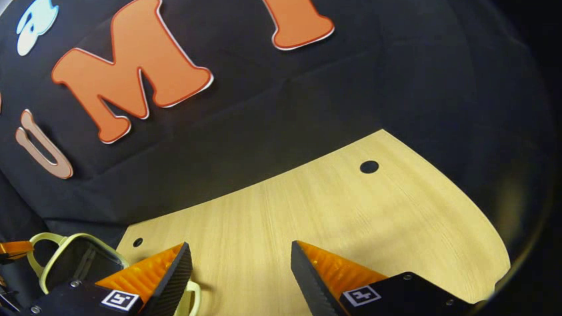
Is point column 141, row 1 in front of point column 398, row 170, as seen from the camera? Answer in JSON. -> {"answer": true}
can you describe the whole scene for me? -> a gripper with orange and black fingers is over a light wooden table that has a couple of dark round holes in it. behind the table is a black backdrop decorated with orange and other colored letter shapes. a pale yellow-green object with a dark inside sits at the lower left, partly hidden by a finger.
Estimate how far from the lens point column 108, row 36 is. Give it in cm. Answer in JSON. -> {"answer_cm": 28.3}
So which is further, the light wooden table at column 341, row 220 or point column 283, row 36? Answer in JSON. -> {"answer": "light wooden table at column 341, row 220"}
What's the depth of point column 223, row 121 in this frame in cm? Answer in JSON. -> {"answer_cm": 51.4}
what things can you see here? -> a light wooden table, a black backdrop with colorful letters on it, a pale yellow-green object with a dark inside, and the gripper's two orange and black fingers.
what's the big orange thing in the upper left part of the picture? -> a letter m
